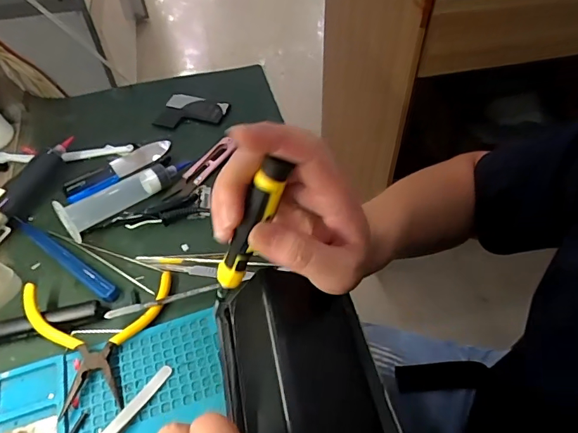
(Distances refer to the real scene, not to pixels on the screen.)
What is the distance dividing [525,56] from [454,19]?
0.183 metres

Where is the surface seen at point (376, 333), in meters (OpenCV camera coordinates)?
(0.125, 0.168, 0.627)

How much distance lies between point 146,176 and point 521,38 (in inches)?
27.03

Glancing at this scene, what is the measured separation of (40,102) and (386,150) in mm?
760

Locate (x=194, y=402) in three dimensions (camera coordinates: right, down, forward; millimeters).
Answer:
(-69, 136, 321)

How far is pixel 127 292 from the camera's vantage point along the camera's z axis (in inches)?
15.02

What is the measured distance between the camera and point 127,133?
50.8cm

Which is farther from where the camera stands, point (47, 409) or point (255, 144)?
point (47, 409)

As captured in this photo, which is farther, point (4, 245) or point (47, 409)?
point (4, 245)

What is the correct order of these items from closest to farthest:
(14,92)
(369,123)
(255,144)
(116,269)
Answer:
1. (255,144)
2. (116,269)
3. (14,92)
4. (369,123)

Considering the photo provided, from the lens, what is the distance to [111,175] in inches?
18.46

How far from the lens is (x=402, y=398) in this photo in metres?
0.567

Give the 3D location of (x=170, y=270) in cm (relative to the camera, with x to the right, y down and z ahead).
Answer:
(-10.6, 4.9, 39.3)

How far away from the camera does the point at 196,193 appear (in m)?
0.449

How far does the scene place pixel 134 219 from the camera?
42.1 cm

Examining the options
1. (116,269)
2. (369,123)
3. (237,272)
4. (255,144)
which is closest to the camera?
(255,144)

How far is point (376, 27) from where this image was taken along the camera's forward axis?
1023 millimetres

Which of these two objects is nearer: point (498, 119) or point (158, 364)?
point (158, 364)

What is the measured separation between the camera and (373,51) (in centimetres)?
106.7

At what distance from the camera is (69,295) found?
38.2 cm

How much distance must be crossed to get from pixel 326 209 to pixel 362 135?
1001mm

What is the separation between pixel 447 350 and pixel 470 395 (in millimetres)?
71

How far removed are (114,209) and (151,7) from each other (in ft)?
7.136
